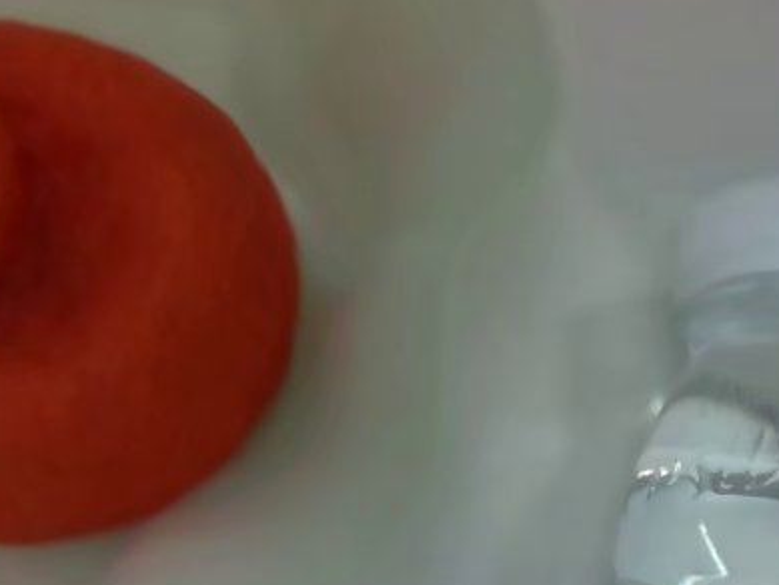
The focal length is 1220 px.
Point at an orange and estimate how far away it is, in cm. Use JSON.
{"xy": [67, 281], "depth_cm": 18.7}
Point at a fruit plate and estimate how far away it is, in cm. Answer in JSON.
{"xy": [365, 359], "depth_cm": 22.9}
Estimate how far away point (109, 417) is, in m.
0.19
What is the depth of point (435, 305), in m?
0.23
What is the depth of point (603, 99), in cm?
24.2
